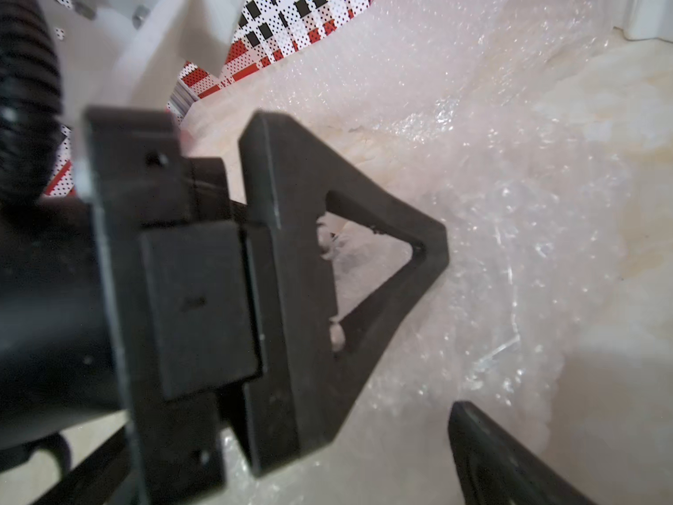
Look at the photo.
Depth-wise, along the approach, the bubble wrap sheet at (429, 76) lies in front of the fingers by 26.6 cm.
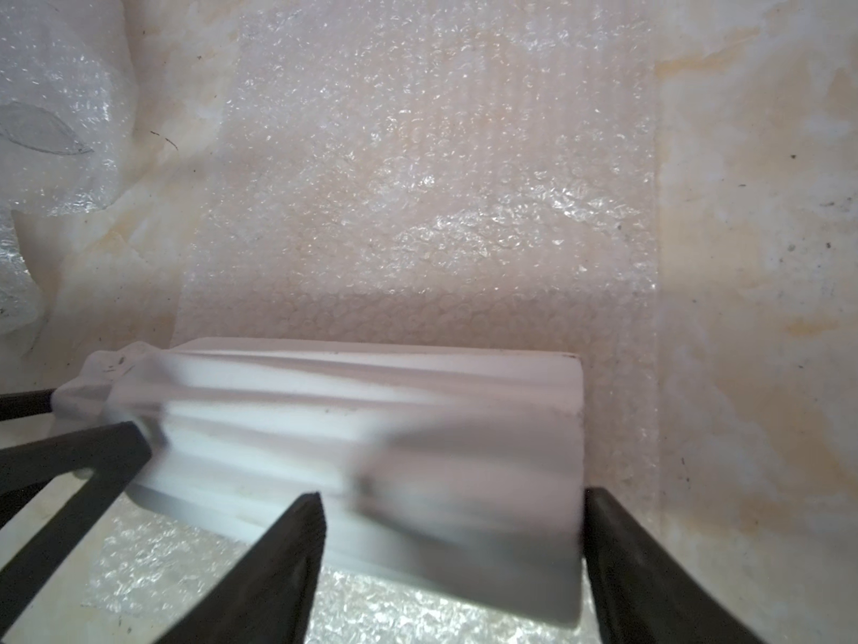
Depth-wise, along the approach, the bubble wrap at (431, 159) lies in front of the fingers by 17.8 cm.
